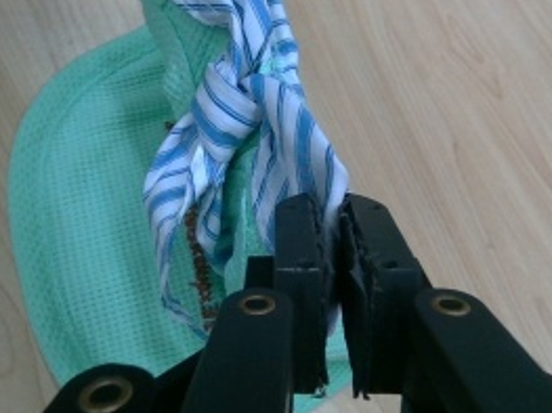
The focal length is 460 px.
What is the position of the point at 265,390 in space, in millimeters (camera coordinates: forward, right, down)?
(53, -1, 21)

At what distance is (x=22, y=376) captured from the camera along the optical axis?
15.8cm

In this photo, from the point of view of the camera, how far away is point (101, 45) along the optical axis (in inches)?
8.07

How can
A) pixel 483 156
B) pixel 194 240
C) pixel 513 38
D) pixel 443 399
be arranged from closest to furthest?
1. pixel 443 399
2. pixel 194 240
3. pixel 483 156
4. pixel 513 38

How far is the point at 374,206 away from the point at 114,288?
11.8 cm

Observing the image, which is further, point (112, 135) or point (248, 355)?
point (112, 135)

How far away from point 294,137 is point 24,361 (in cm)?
13.2

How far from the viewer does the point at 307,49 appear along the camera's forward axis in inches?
9.38

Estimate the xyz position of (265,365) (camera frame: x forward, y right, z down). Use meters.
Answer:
(0.057, -0.001, 0.020)

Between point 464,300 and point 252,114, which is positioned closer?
point 464,300

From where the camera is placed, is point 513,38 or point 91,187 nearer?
point 91,187

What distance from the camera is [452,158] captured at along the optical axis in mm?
240

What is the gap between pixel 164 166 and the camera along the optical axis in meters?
0.114

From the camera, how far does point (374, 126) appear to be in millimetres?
233

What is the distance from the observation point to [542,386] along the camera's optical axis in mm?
52

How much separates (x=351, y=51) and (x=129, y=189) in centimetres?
14.0

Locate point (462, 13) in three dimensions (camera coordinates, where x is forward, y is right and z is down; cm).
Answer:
(28.0, 11.7, -12.1)

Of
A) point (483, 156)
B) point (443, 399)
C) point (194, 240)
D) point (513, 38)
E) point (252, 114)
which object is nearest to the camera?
point (443, 399)

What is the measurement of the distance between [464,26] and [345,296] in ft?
0.830

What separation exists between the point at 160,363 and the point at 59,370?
34 millimetres

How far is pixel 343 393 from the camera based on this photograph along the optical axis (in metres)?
0.185

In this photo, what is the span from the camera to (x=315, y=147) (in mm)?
87
